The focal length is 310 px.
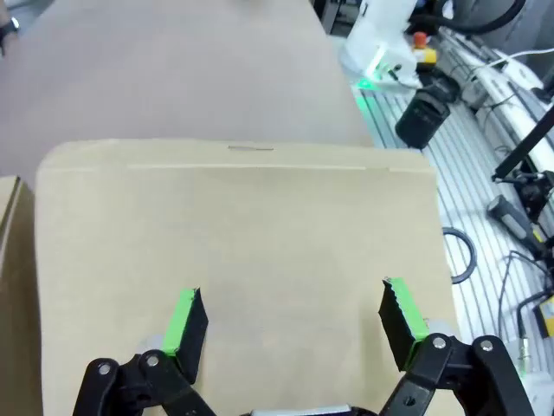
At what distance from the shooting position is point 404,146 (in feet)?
1.98

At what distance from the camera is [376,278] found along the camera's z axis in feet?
0.53

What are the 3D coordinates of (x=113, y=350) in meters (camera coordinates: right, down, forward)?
(-0.078, 0.066, 0.127)

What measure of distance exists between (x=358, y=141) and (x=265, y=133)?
0.378 feet

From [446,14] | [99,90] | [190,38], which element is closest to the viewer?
[99,90]

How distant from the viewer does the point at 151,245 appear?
0.484 feet

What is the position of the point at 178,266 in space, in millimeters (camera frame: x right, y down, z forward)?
(-48, 26, 147)

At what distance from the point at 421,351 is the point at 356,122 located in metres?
0.35

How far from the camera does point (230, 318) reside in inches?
5.60

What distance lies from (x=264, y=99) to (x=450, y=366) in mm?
358

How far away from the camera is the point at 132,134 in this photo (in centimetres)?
31.2

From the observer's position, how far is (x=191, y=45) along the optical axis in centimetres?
41.8

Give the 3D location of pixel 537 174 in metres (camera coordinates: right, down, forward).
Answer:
(0.588, -0.086, 0.533)

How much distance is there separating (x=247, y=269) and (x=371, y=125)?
55.2 centimetres

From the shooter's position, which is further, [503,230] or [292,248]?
[503,230]

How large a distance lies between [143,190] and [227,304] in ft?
0.24

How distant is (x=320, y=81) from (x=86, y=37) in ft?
1.30

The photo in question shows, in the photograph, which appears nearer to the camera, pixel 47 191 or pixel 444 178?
pixel 47 191

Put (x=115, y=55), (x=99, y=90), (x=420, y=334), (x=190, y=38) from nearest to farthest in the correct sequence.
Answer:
(x=420, y=334)
(x=99, y=90)
(x=115, y=55)
(x=190, y=38)

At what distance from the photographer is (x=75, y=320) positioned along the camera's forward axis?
0.420 feet

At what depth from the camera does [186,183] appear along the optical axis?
0.532 feet

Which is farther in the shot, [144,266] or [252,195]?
[252,195]

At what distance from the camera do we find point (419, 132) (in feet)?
1.87
